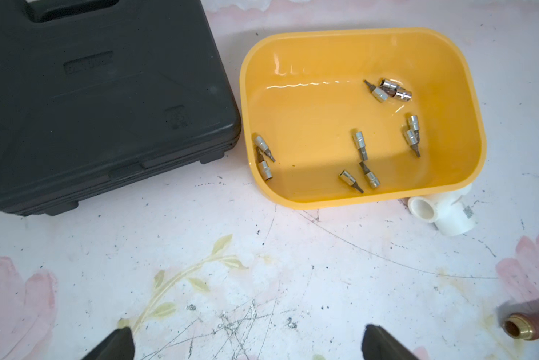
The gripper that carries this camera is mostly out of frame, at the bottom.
What's the approach-axis offset to the black tool case at (93,94) from the fingertips, in meters? Roughly is fine. Roughly 0.17m.
what's the forward distance to the shallow yellow plastic storage box at (307,100) from the fingertips along the tool axis
(in meters) Roughly is fine. Roughly 0.26m.
Does the extended centerline of the gripper come within 0.04m of the shallow yellow plastic storage box at (307,100)? Answer yes or no. No.
left/right + up/down from the gripper axis to the black tool case at (93,94)
(in meters) Roughly is fine. 0.14m to the left / 0.07m up.
